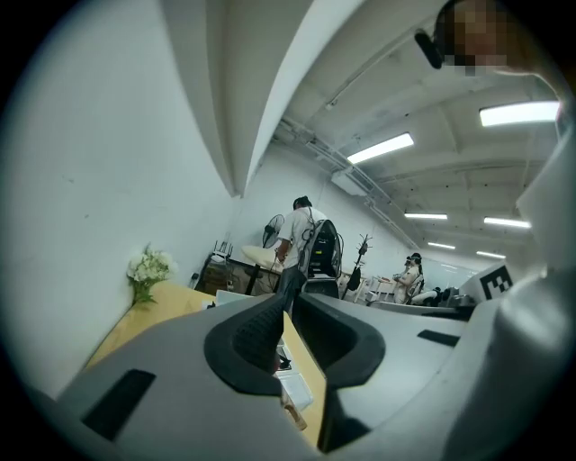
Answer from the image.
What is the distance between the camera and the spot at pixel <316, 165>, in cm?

Approximately 331.3 centimetres.

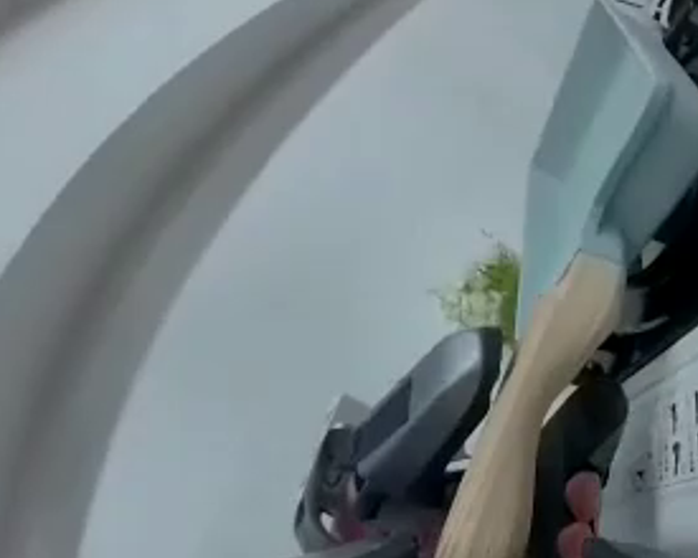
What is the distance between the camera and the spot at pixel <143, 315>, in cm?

Approximately 57.4 centimetres.

